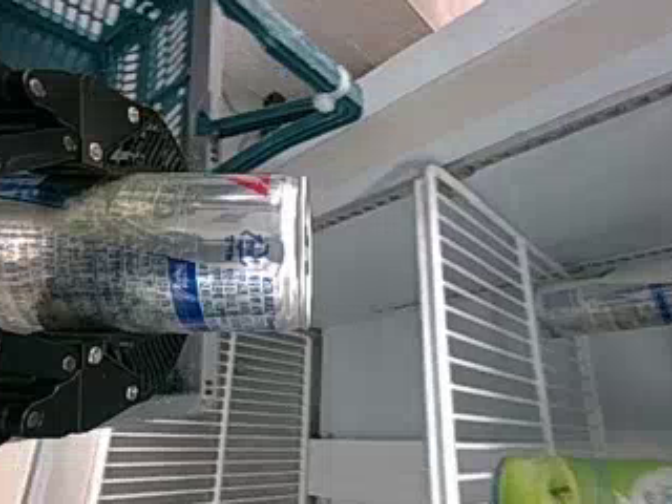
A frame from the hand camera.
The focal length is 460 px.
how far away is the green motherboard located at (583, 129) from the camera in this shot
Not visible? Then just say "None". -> None
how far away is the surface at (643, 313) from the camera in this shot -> It's roughly 36.1 cm from the lens.
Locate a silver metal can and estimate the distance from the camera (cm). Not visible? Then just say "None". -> (246, 253), 13.5 cm
